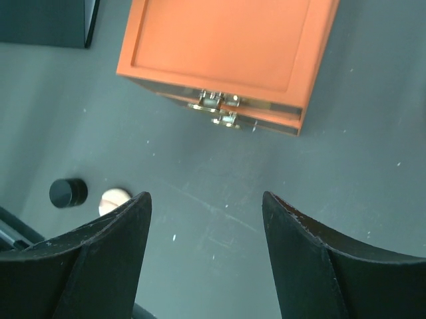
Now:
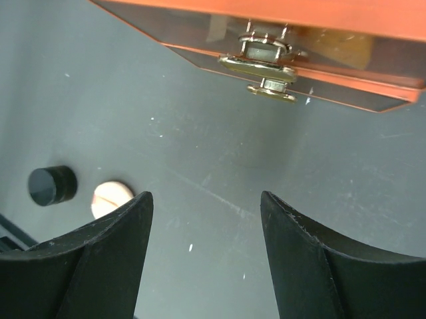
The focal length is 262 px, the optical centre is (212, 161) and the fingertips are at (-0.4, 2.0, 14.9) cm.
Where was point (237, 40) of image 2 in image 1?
[198, 94]
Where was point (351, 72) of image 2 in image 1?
[264, 111]
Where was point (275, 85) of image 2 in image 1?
[228, 119]
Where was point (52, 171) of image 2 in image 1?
[69, 181]
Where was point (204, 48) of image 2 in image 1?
[180, 96]
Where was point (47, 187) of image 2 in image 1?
[65, 193]
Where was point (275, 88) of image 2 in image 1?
[228, 121]
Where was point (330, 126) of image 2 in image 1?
[268, 146]
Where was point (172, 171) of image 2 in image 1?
[160, 179]
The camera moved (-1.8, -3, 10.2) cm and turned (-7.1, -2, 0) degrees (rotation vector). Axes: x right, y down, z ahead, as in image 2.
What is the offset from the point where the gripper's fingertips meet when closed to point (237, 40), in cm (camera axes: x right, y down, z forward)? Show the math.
Match in image 1: (198, 94)
Lens distortion: small
With the camera's turn undone = (198, 94) rotated by (7.1, 2, 0) degrees = (207, 58)
Shift in x = 207 - 237 = -30 px
Pixels from centre = 207 - 212 = -5 px
Depth = (focal length * move right - pixels from centre * move ahead) / shift = (262 * (-1.8) - (-5) * 10.2) / (-30) = (-471.6 - (-51)) / (-30) = -420.6 / (-30) = 14.0 cm
Right of the camera = (x - centre x) * depth / focal length = (237 - 212) * 14.0 / 262 = 1.3 cm
Down from the camera = (y - centre y) * depth / focal length = (40 - 161) * 14.0 / 262 = -6.5 cm
From the fingertips = (right, down, depth) - fingertips = (1.3, -6.5, 14.0) - (-0.4, 2.0, 14.9) = (1.7, -8.5, -0.9) cm
Is that point where the fingertips would close? no
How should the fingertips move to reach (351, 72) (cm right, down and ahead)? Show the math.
Match in image 1: (264, 111)
Lens distortion: small
With the camera's turn undone = (264, 111) rotated by (7.1, 2, 0) degrees = (275, 76)
Shift in x = 275 - 351 = -76 px
Pixels from centre = 275 - 212 = 63 px
Depth = (focal length * move right - pixels from centre * move ahead) / shift = (262 * (-1.8) - 63 * 10.2) / (-76) = (-471.6 - 642.6) / (-76) = -1114.2 / (-76) = 14.7 cm
Right of the camera = (x - centre x) * depth / focal length = (351 - 212) * 14.7 / 262 = 7.8 cm
Down from the camera = (y - centre y) * depth / focal length = (72 - 161) * 14.7 / 262 = -5.0 cm
From the fingertips = (right, down, depth) - fingertips = (7.8, -5.0, 14.7) - (-0.4, 2.0, 14.9) = (8.2, -7.0, -0.2) cm
Is that point where the fingertips would close? no
